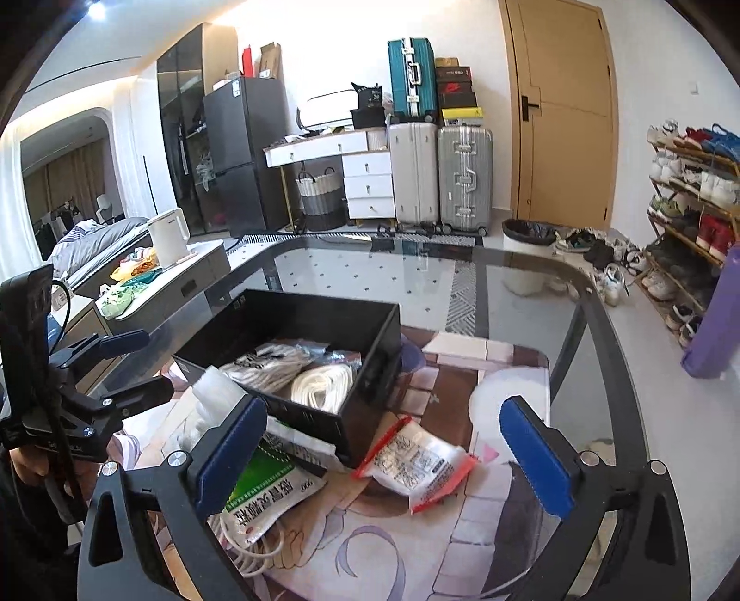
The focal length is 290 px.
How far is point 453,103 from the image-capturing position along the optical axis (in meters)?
1.40

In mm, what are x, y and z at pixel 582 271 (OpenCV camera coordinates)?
(367, -90, 429)

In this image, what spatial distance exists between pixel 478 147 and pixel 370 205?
85.7cm

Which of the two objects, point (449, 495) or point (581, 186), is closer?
point (449, 495)

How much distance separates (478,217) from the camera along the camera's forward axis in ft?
5.56

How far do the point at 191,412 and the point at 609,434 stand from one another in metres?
0.42

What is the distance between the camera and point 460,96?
4.446 feet

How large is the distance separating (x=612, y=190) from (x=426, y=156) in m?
1.64

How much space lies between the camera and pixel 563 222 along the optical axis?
6.385ft

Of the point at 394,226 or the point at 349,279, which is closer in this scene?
the point at 349,279

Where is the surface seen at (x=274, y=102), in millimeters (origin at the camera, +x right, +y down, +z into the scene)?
(-937, -1870, 1765)

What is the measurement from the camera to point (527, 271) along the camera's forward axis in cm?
47.4

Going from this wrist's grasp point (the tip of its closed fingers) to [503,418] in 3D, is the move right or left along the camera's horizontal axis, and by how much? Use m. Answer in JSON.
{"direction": "right", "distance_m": 0.047}

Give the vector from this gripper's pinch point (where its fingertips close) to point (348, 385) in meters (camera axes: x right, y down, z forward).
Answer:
(-0.032, 0.019, 0.108)

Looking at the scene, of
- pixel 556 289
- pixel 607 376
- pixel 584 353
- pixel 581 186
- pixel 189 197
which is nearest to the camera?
pixel 607 376

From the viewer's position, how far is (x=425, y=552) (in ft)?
0.45

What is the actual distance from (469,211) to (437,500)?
1.81m

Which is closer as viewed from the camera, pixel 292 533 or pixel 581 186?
pixel 292 533

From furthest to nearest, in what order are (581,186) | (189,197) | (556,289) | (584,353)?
(189,197)
(581,186)
(556,289)
(584,353)

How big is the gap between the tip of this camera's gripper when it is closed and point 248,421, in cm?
6.4

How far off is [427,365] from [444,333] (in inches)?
2.20

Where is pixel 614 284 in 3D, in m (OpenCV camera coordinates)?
(1.069, -0.166, 0.986)

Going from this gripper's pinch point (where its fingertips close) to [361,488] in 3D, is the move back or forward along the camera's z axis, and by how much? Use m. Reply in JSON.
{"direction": "forward", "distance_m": 0.052}

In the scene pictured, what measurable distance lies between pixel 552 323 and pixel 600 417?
180 mm

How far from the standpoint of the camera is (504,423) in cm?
10.2

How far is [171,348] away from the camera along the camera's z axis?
13.11 inches
